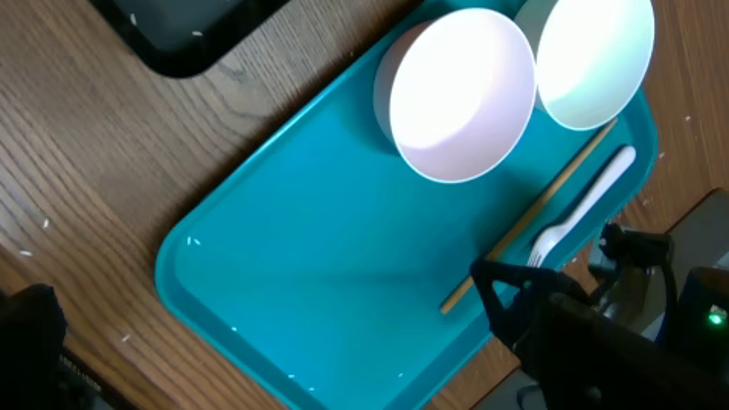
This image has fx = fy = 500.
Query: how wide is the pale pink bowl, more than 0.05 m?
Result: Yes
Query: Which one's nearer, the pale pink bowl or the fork?
Result: pale pink bowl
